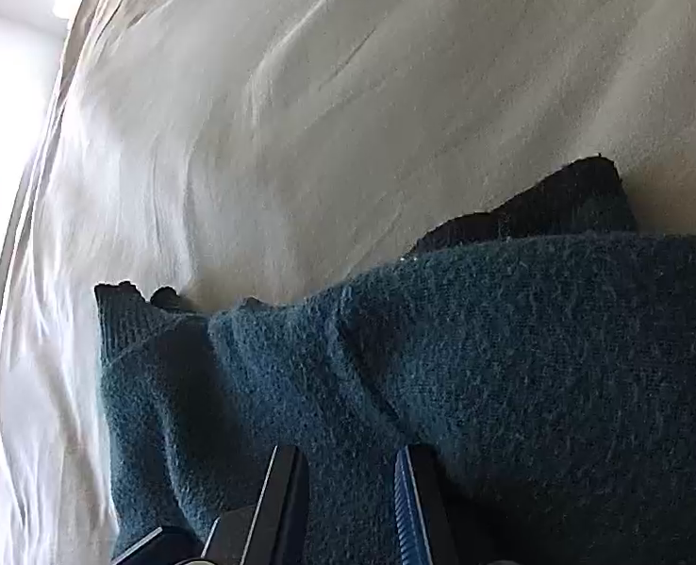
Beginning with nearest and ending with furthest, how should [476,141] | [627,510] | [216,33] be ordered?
[627,510], [476,141], [216,33]

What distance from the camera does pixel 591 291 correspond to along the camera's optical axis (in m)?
0.106

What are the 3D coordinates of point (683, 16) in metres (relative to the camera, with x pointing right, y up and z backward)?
(0.099, 0.081, -0.139)

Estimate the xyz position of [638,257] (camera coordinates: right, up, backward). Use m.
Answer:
(0.057, 0.005, -0.103)

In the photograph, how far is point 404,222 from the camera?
20.6cm

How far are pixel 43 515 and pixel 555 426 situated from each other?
0.492m

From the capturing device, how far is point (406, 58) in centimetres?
23.5

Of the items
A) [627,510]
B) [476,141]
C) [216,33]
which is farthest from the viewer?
[216,33]

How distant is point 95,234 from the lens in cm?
51.7

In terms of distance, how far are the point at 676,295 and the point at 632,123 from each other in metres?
0.071

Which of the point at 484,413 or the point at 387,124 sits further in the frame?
the point at 387,124

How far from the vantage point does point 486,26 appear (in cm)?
20.2

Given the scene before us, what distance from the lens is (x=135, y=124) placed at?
0.534m

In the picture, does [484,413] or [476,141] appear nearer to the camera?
[484,413]

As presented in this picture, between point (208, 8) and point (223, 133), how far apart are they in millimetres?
215

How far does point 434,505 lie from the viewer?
0.306ft

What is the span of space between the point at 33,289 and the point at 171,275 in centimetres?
45.9

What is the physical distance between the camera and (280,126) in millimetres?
299

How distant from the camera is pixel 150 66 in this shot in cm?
57.1

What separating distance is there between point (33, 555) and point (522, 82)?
1.781 feet

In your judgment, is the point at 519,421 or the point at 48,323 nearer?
the point at 519,421

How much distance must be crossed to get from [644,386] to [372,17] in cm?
23.0

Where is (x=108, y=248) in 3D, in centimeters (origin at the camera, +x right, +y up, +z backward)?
(-20.4, 3.1, -46.9)
